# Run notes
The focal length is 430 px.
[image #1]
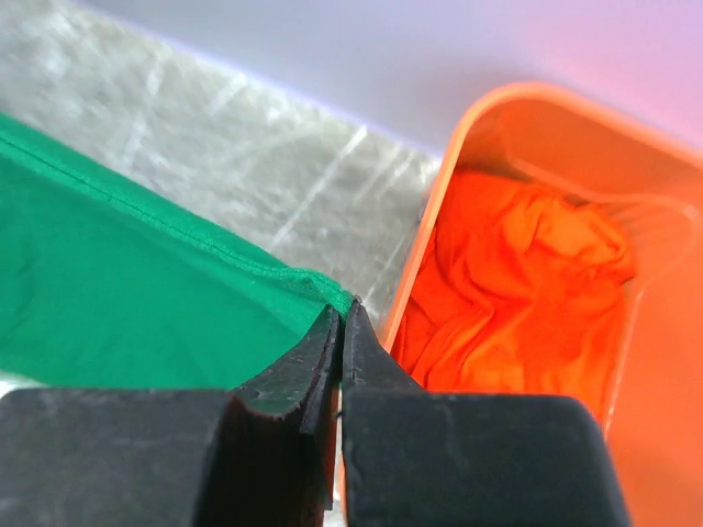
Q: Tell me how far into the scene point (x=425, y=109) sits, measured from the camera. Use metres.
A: 0.443 meters
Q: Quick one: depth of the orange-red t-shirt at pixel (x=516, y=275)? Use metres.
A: 0.433 meters
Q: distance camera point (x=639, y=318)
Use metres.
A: 0.451 meters
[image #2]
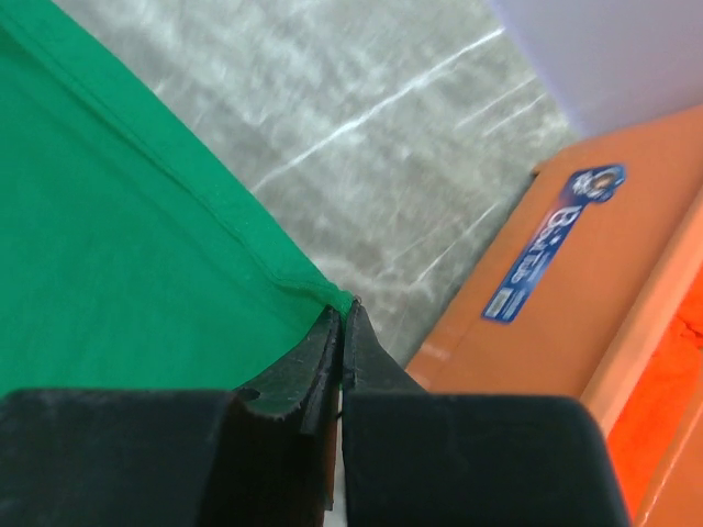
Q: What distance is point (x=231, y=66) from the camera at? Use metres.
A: 0.255 meters
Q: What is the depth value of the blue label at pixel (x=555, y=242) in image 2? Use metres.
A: 0.252 meters
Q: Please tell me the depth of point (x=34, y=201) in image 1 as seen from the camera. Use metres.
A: 0.411 meters
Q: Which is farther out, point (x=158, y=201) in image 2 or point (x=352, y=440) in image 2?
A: Point (x=158, y=201) in image 2
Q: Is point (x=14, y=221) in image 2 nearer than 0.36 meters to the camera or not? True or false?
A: True
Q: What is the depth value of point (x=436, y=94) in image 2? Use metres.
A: 0.313 meters
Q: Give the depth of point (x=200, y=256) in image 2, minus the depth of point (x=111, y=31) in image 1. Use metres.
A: -0.240 meters
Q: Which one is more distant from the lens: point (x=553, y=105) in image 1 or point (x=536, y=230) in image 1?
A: Point (x=536, y=230) in image 1
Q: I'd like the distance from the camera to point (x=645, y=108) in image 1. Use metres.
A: 0.339 meters
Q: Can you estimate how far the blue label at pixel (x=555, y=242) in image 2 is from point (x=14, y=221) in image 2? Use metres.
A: 0.289 meters
